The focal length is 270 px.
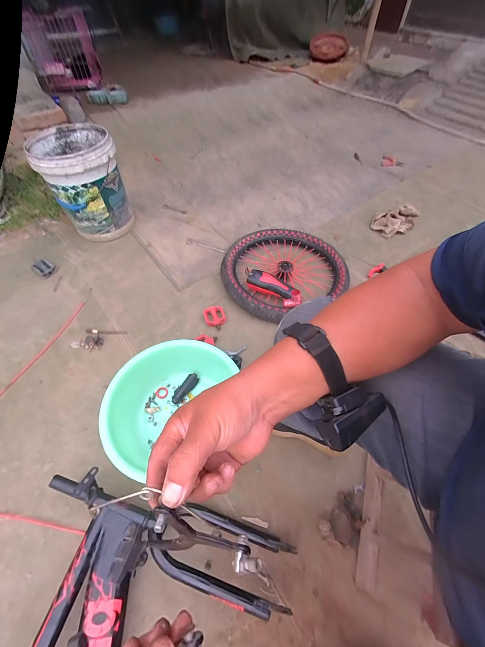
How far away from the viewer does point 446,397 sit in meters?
0.307

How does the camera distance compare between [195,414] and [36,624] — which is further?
[36,624]

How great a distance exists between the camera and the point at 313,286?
102.4cm

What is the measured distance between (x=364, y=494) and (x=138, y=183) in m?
1.809

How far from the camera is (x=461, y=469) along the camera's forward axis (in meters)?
0.283

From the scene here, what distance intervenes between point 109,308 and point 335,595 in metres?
1.017

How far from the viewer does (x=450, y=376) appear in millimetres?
310

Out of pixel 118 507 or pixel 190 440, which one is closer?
pixel 190 440

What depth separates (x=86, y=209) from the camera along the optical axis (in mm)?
1106

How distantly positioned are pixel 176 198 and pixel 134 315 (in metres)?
0.828

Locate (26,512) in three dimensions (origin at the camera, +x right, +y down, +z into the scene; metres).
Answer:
(-0.502, 0.440, 0.638)

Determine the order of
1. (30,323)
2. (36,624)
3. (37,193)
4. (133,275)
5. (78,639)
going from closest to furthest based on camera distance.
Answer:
(78,639) < (36,624) < (30,323) < (133,275) < (37,193)

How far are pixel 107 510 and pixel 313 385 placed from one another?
601 millimetres

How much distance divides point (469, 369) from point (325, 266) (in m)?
0.806

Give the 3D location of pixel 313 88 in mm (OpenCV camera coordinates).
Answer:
(549, -1818, 2121)

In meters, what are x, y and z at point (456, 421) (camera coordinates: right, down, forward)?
(0.240, 0.110, 0.307)

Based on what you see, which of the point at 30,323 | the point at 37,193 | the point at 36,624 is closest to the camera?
the point at 36,624

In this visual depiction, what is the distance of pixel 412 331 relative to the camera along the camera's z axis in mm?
258

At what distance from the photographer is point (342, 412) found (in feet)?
0.834

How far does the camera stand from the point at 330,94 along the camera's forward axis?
2.100m

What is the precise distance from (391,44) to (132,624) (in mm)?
2555

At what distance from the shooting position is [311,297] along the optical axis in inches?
39.33
